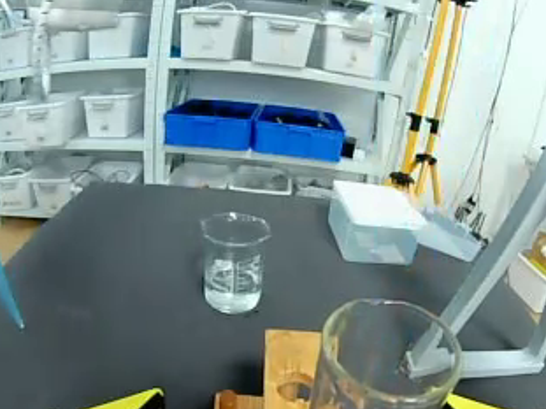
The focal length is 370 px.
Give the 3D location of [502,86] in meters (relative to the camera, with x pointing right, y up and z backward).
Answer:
(1.520, 0.870, -2.086)

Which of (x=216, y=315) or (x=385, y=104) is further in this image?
(x=385, y=104)

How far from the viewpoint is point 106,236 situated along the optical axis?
1.544ft

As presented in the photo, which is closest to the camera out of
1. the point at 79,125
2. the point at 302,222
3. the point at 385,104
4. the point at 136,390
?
the point at 136,390

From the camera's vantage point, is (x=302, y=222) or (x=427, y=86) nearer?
(x=302, y=222)

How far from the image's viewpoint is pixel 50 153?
6.731 ft

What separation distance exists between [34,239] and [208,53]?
4.374ft

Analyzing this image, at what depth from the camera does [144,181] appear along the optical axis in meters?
1.843

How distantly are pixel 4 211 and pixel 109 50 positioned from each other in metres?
1.194

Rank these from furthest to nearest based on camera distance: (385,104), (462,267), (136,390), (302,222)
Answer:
(385,104) → (302,222) → (462,267) → (136,390)

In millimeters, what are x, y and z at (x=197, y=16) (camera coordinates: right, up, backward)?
(-336, 832, -1457)

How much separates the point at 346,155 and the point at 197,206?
1.372 metres

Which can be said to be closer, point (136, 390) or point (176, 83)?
point (136, 390)

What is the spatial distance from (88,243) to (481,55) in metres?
2.453

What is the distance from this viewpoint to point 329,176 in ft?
7.354

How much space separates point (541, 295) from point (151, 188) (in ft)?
6.622

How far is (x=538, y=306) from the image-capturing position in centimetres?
163.1

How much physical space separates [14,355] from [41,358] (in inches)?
1.20

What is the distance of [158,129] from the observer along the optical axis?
173.5 cm

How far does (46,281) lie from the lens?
36.3 cm

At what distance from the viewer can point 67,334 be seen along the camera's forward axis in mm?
296

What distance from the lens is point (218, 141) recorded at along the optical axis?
5.605ft

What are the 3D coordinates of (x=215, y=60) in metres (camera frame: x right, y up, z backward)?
(-0.266, 0.659, -1.584)
